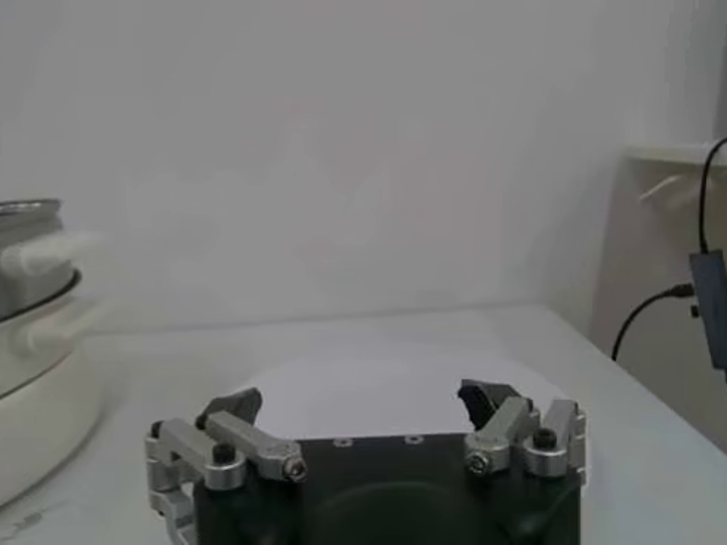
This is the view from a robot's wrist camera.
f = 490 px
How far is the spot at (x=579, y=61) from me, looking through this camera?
Maybe 67.5cm.
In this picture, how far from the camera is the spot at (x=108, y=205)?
Maybe 67.3cm.
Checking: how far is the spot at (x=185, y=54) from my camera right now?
That's 62.4cm.
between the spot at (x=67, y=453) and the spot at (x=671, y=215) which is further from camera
I'd go with the spot at (x=671, y=215).
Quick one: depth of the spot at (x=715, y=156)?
Roughly 54.5cm.
